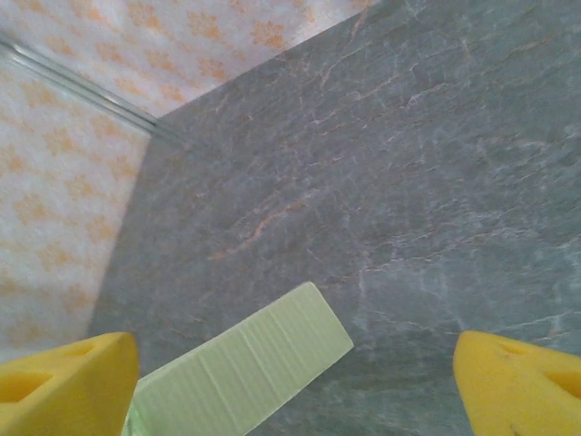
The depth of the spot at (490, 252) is 9.6 in.
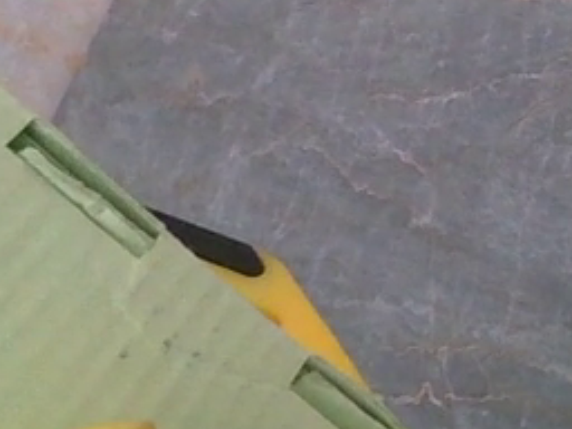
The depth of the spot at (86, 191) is 4.1 in.
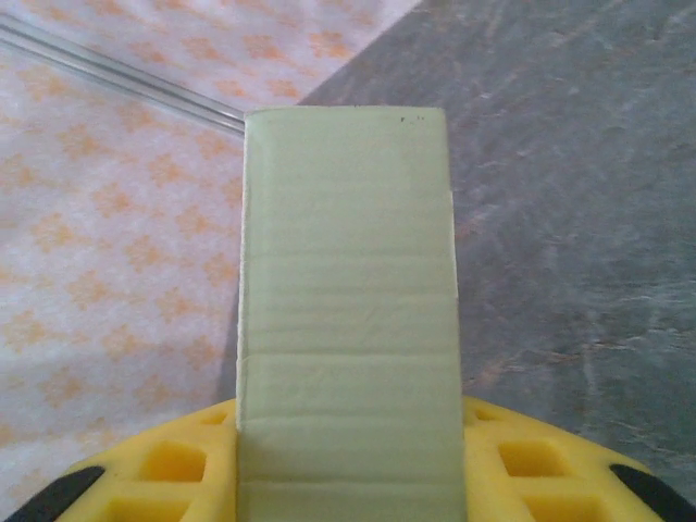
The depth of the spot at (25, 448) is 23.2 in.
